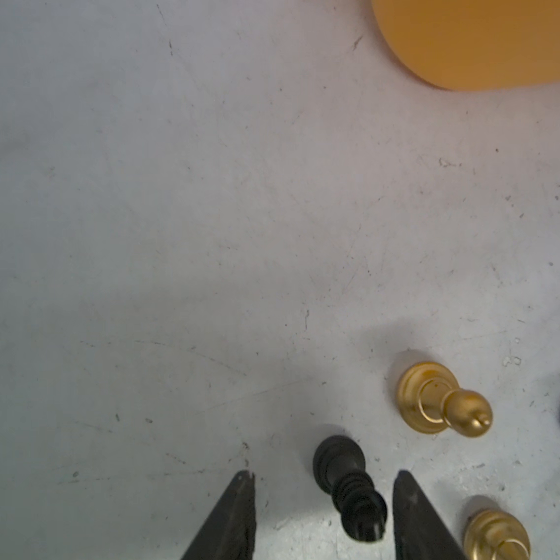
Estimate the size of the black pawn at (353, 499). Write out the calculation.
Actual span ≈ 3.7 cm
Edge pixels: (327, 438), (372, 541)
Apparent span = √((372 − 327)² + (541 − 438)²) = 112 px
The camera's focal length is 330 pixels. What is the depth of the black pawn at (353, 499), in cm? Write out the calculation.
Distance from the camera = focal length × actual span ÷ apparent span = 330 × 3.7 ÷ 112 = 10.9 cm
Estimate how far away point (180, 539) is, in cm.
11.5
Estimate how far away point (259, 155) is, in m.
0.130
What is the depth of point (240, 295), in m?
0.125
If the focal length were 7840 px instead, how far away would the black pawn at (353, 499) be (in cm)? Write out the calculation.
Distance from the camera = focal length × actual span ÷ apparent span = 7840 × 3.7 ÷ 112 = 259.0 cm
